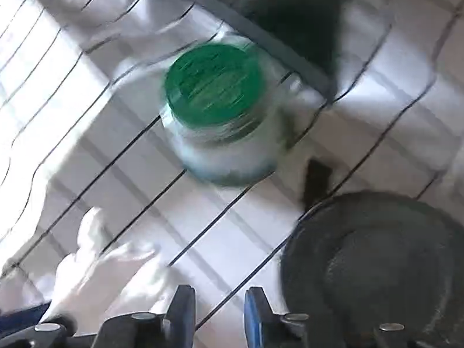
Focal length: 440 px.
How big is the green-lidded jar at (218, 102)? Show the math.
Physical size ≈ 9.4 cm
Edge pixels: (202, 44), (242, 185)
Apparent size = √((242 − 202)² + (185 − 44)²) = 147 px
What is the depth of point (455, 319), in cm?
21.7
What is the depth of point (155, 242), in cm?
31.8
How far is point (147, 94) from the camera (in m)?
0.32
